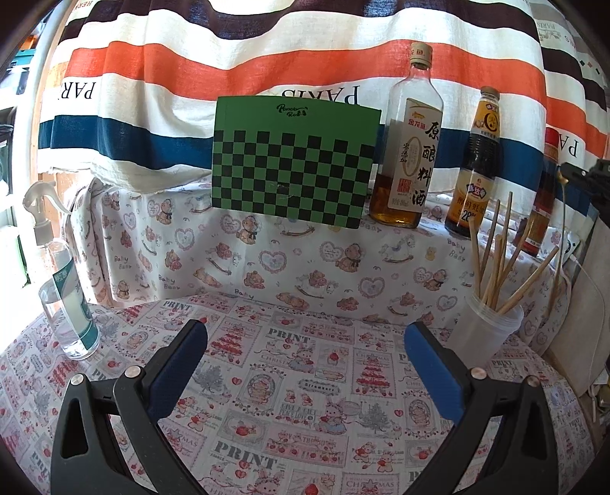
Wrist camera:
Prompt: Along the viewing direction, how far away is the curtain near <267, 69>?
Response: 9.4 inches

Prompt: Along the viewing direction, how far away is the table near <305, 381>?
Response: 8.9 inches

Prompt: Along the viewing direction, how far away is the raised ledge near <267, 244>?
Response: 11.4 inches

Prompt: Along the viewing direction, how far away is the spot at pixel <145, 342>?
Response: 9.1 inches

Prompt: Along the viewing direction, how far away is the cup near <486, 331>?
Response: 8.2 inches

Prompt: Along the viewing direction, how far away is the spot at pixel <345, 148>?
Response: 8.4 inches

